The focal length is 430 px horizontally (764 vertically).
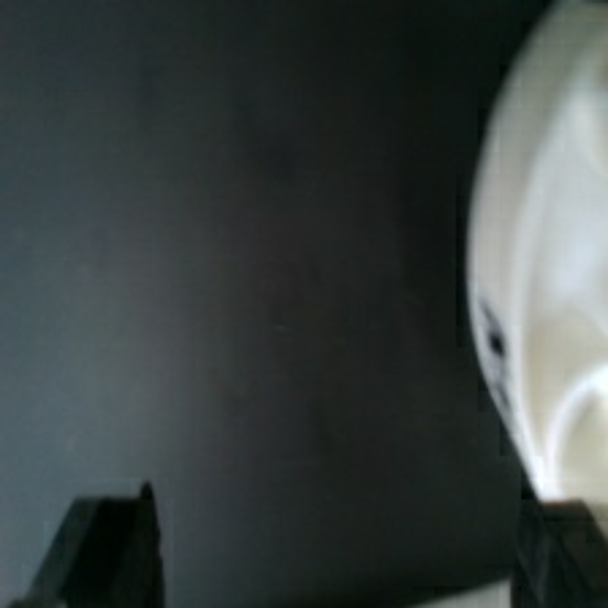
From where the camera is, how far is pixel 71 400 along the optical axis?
15.8 centimetres

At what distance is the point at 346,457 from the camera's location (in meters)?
0.161

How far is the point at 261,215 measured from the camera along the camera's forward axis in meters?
0.144

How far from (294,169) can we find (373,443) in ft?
0.212

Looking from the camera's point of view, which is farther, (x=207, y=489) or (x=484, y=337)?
(x=207, y=489)

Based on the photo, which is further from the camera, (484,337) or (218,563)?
(218,563)

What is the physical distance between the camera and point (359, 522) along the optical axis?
0.547 feet

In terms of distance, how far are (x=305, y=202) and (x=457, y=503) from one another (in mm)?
88

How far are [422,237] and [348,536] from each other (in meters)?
0.072

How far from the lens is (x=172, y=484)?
165 millimetres

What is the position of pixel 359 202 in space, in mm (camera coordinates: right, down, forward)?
(17, -18, 142)

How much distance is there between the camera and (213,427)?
0.524ft

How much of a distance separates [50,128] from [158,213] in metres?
0.037

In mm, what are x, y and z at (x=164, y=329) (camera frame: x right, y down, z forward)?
(-51, 6, 152)

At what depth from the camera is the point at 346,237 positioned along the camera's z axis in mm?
145

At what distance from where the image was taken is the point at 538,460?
127 mm

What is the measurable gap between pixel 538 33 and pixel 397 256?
2.23 inches

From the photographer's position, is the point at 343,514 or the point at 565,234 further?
the point at 343,514

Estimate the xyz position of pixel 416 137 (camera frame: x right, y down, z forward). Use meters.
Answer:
(0.035, -0.029, 0.138)

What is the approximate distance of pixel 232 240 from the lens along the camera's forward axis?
146mm
